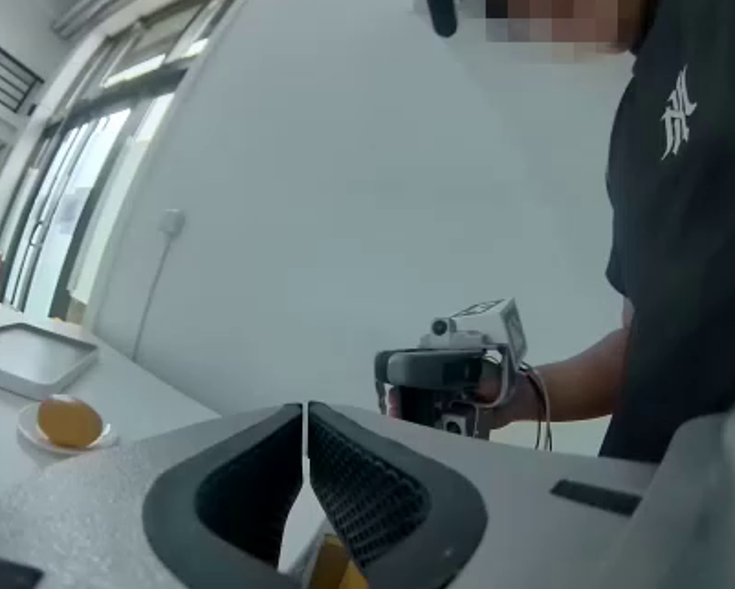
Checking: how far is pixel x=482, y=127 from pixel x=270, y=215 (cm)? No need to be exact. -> 54
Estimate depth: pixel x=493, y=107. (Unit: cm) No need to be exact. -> 58
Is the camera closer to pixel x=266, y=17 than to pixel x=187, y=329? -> no
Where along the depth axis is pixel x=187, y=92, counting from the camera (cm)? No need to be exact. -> 70
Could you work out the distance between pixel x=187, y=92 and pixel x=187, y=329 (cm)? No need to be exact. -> 86
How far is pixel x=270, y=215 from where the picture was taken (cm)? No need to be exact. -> 62
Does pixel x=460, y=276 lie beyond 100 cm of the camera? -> no
